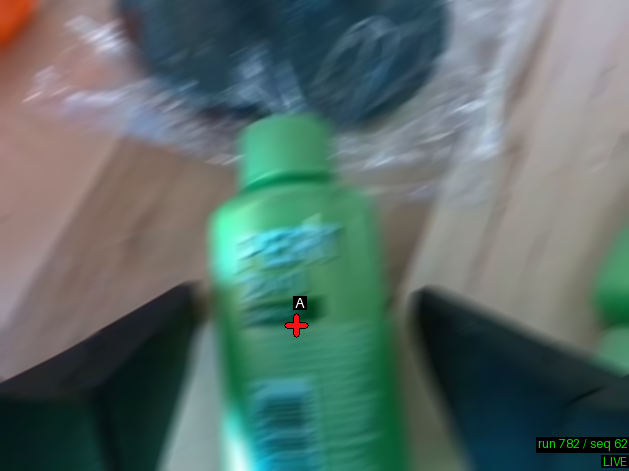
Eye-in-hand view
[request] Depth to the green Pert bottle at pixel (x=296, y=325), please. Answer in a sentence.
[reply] The camera sees the green Pert bottle at pixel (x=296, y=325) at a depth of 85 mm.
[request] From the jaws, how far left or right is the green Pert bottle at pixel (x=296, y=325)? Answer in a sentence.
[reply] The off-center distance of the green Pert bottle at pixel (x=296, y=325) from the gripper centerline is 4 mm left.
